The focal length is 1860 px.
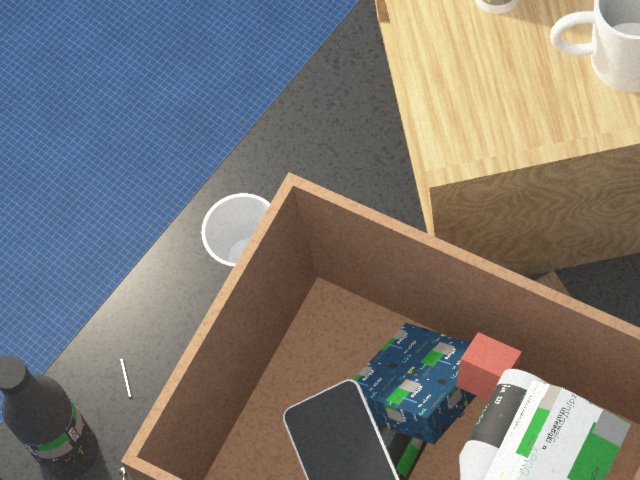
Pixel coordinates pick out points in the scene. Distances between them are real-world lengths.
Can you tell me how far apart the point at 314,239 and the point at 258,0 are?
116.8 centimetres

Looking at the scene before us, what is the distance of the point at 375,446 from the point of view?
1.67 meters

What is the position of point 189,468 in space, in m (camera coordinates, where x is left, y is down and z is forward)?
(0.121, 0.213, 1.733)

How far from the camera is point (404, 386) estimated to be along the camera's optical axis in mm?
1691

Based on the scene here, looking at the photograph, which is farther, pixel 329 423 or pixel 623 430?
pixel 329 423

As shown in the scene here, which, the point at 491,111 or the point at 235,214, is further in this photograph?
the point at 235,214

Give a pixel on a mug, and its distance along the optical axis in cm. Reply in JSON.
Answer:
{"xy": [607, 43], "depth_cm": 157.6}

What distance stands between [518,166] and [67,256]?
1.24 m

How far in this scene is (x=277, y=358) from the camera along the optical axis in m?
1.83

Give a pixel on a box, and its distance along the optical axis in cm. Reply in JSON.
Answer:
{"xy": [416, 383], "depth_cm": 169.1}

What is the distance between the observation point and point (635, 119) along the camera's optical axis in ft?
5.33

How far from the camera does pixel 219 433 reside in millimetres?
1775

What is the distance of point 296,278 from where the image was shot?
1796 millimetres

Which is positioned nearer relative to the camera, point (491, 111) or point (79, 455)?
point (491, 111)

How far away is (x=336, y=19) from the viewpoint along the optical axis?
2844mm

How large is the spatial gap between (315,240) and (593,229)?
0.26m

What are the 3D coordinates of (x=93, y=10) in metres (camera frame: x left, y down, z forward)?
(0.352, -0.356, 2.894)

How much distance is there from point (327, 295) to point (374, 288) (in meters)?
0.07

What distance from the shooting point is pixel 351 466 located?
1.67 meters
